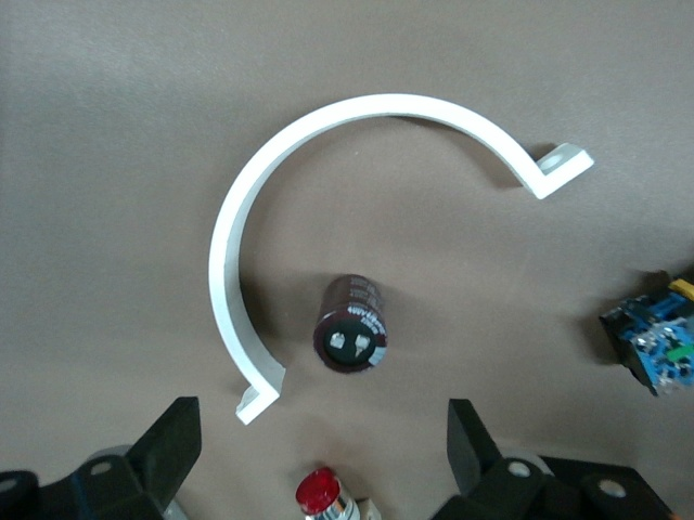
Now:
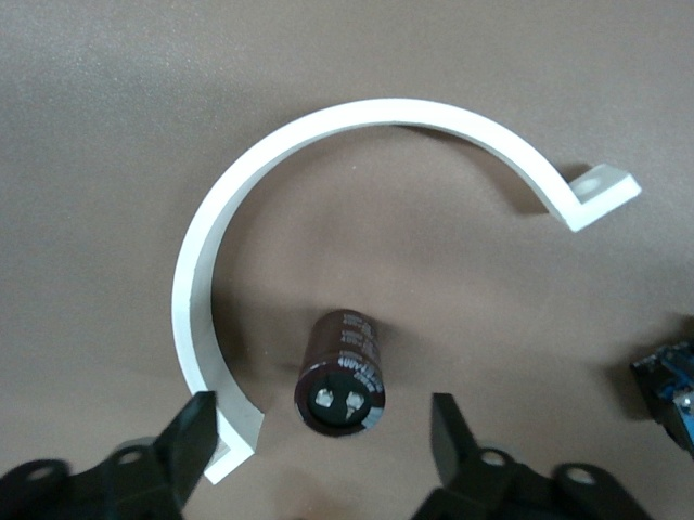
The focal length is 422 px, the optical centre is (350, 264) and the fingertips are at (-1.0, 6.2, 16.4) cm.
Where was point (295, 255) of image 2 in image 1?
[309, 229]
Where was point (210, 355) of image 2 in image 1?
[240, 317]
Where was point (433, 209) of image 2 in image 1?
[424, 186]
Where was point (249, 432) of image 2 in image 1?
[274, 381]
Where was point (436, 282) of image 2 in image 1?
[429, 249]
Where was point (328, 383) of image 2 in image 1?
[340, 328]
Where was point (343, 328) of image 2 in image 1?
[351, 287]
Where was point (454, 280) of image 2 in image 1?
[445, 246]
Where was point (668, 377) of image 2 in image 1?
[628, 322]
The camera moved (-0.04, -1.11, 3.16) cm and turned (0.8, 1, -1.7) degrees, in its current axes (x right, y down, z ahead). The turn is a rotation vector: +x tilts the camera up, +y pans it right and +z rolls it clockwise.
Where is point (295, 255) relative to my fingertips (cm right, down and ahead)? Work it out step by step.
In image 1: (309, 229)
Lens distortion: small
With the camera's turn undone = (309, 229) rotated by (-0.8, -1, 1.7) degrees = (303, 234)
Parallax in y = 234 - 255 = -21 px
Pixels from centre = 234 - 264 = -30 px
Depth = (focal length * move down - pixels from centre * move ahead) / parallax = (422 * (-1.11) - (-30) * 3.16) / (-21) = (-468.42 - (-94.8)) / (-21) = -373.62 / (-21) = 17.8 cm
Right of the camera = (x - centre x) * depth / focal length = (295 - 350) * 17.8 / 422 = -2.3 cm
Down from the camera = (y - centre y) * depth / focal length = (255 - 264) * 17.8 / 422 = -0.4 cm
From the fingertips = (right, down, depth) - fingertips = (-2.3, -0.4, 17.8) - (-1.0, 6.2, 16.4) = (-1.3, -6.6, 1.4) cm
Between the fingers? no
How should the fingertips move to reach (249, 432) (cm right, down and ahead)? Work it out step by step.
In image 1: (274, 381)
Lens distortion: small
With the camera's turn undone = (274, 381) rotated by (-0.8, -1, 1.7) degrees = (262, 385)
Parallax in y = 385 - 432 = -47 px
Pixels from centre = 385 - 264 = 121 px
Depth = (focal length * move down - pixels from centre * move ahead) / parallax = (422 * (-1.11) - 121 * 3.16) / (-47) = (-468.42 - 382.36) / (-47) = -850.78 / (-47) = 18.1 cm
Right of the camera = (x - centre x) * depth / focal length = (249 - 350) * 18.1 / 422 = -4.3 cm
Down from the camera = (y - centre y) * depth / focal length = (432 - 264) * 18.1 / 422 = 7.2 cm
From the fingertips = (right, down, depth) - fingertips = (-4.3, 7.2, 18.1) - (-1.0, 6.2, 16.4) = (-3.3, 1.0, 1.7) cm
Between the fingers? no
